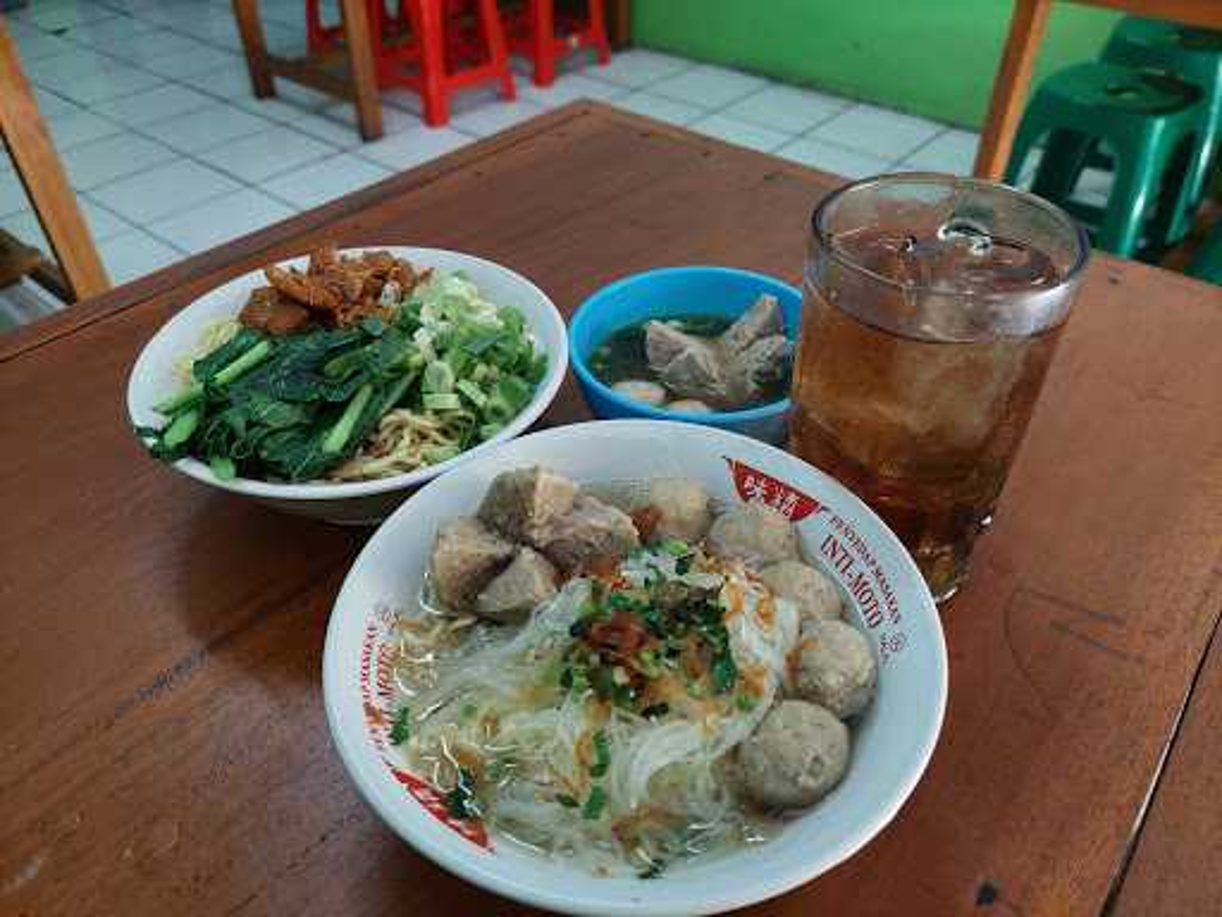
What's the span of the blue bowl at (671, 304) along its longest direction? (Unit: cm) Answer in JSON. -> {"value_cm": 9}
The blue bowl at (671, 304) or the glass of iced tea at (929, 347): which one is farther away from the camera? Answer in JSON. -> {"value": "blue bowl"}
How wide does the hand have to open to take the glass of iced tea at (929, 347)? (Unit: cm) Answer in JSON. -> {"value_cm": 8}
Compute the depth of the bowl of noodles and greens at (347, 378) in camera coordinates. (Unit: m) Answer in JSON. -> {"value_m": 0.52}
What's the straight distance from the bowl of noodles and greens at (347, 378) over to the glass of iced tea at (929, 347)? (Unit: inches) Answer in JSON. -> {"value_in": 9}
